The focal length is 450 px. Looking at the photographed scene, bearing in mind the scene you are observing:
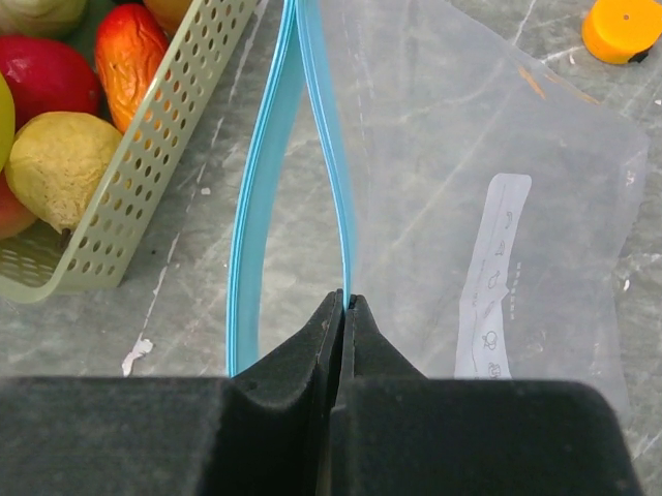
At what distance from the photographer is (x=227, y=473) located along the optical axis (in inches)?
1.39

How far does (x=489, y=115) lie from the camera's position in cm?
34.9

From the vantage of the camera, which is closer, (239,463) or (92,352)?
(239,463)

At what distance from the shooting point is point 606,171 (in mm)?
336

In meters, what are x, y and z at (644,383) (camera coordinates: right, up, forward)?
(0.229, -0.099, 0.310)

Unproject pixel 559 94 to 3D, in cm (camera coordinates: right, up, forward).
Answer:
(18.4, 12.4, 34.8)

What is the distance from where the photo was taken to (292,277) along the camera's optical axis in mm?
341

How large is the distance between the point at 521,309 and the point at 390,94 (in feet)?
0.645

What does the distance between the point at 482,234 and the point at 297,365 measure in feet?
0.920

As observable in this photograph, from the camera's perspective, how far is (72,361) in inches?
13.50

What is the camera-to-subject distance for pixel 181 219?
1.160 feet

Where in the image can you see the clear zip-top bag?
(497,134)

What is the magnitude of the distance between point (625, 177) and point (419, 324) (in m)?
0.200

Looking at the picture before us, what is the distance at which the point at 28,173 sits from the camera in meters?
0.274

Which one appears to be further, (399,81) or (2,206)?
(399,81)

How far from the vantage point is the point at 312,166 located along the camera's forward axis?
35.3cm

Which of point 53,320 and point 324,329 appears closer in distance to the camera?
point 324,329

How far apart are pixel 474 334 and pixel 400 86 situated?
8.01 inches
